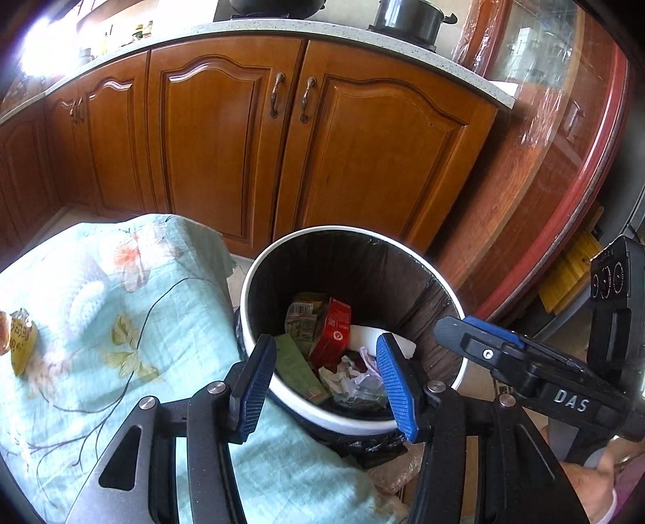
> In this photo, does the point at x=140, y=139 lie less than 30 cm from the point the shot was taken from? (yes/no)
no
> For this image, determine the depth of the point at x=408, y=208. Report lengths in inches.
The estimated depth of the point at x=408, y=208 from the camera is 24.0 in.
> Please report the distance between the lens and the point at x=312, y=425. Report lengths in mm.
In camera coordinates, the point at x=312, y=425 has a depth of 143 mm.
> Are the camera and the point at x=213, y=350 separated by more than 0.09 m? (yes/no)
yes
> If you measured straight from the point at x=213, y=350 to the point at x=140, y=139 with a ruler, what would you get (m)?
distance from the point at x=213, y=350 to the point at x=140, y=139 is roughly 0.780 m
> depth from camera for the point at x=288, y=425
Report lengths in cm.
The distance between the lens and the point at x=288, y=425 is 14.0 cm.
